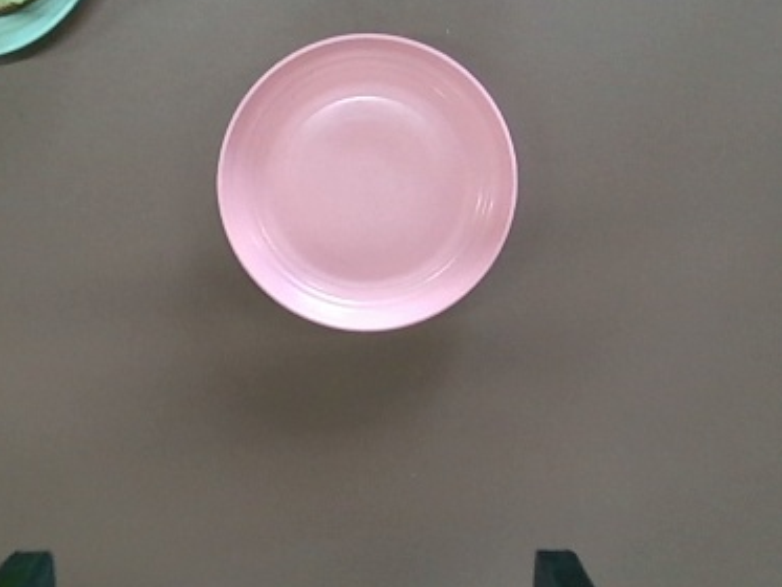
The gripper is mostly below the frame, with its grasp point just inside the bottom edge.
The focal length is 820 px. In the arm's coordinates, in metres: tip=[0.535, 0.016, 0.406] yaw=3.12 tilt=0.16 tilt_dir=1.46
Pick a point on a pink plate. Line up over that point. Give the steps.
Pink plate: pixel (367, 181)
Spot straight below the gripper: (341, 206)
Error right in the image ≈ 0.019 m
Error up in the image ≈ 0.016 m
Image right, in the arm's axes = (cos(yaw), sin(yaw)) = (cos(3.12), sin(3.12)) = (-1.000, 0.022)
Image up, in the arm's axes = (-sin(yaw), cos(yaw)) = (-0.022, -1.000)
Move = error right · image right + error up · image up = 0.019 · (-1.000, 0.022) + 0.016 · (-0.022, -1.000) = (-0.019, -0.016) m
Target = tip + move = (0.535, 0.016) + (-0.019, -0.016) = (0.516, 0.000) m
Length of the move = √((-0.019)² + (-0.016)²) = 0.025 m
Already lined up (within 0.02 m)? 0.025 ≥ 0.02, so no
